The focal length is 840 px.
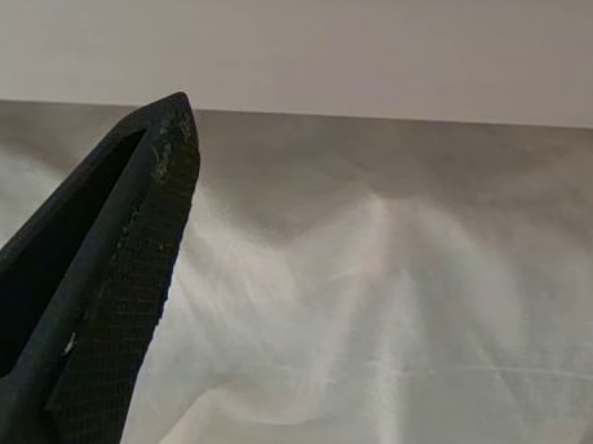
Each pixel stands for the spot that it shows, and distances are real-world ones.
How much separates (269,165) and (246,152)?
26mm

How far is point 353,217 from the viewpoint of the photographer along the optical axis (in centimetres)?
69.3

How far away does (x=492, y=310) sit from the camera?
703mm

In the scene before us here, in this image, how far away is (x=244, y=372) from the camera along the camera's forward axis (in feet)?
2.585

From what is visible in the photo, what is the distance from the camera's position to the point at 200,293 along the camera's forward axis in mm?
761

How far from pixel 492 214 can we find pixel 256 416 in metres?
0.282

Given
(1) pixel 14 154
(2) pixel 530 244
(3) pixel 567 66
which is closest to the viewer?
(3) pixel 567 66

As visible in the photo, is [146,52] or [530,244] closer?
[146,52]

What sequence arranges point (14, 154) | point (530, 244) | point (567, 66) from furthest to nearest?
1. point (14, 154)
2. point (530, 244)
3. point (567, 66)

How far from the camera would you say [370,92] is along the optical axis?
460mm

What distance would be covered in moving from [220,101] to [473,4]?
0.160m

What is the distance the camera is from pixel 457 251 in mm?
683

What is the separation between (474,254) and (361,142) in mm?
145

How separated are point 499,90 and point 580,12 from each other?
0.214ft

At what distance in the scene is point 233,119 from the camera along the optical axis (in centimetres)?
77.7

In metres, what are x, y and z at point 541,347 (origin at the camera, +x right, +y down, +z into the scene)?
(0.211, 0.109, 0.711)

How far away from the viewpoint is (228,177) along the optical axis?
2.405ft

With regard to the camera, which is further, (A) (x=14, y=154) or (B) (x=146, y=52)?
(A) (x=14, y=154)

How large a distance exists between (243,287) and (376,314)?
118 mm

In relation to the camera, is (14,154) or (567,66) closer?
(567,66)

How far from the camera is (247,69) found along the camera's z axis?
46.7 centimetres

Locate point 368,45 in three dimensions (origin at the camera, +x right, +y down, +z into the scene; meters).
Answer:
(0.038, -0.093, 0.437)

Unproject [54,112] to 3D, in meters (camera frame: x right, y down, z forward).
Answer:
(-0.225, -0.106, 0.842)
